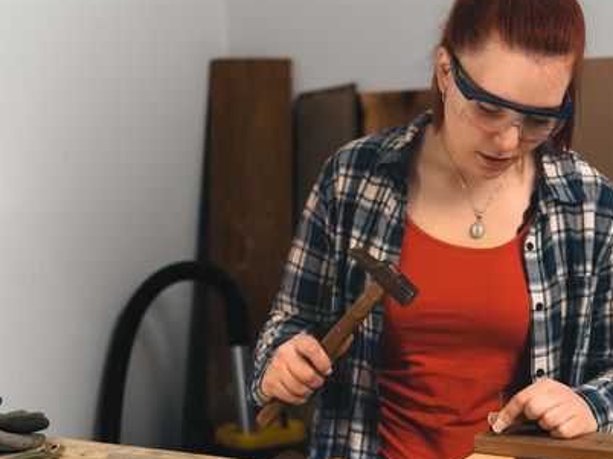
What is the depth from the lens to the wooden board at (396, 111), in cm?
364.8
